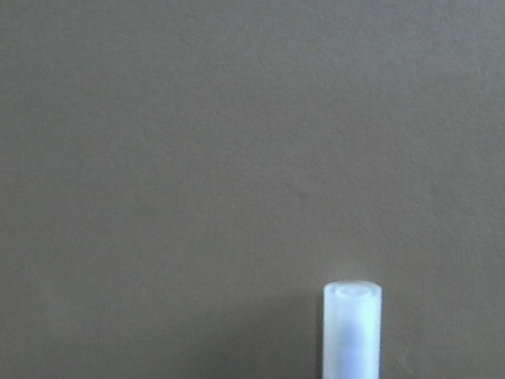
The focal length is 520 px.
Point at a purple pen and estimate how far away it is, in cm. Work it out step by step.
Location: (352, 303)
Endpoints: (323, 370), (378, 371)
Size in the image = sqrt((378 - 323)^2 + (371 - 370)^2) = 55 px
Physical size ≈ 1.5 cm
Distance from the camera = focal length * physical size / size in the image = 520 * 1.5 / 55 = 14.2 cm
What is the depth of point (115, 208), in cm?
14.3
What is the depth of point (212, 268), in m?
0.146
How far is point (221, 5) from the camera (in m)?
0.137
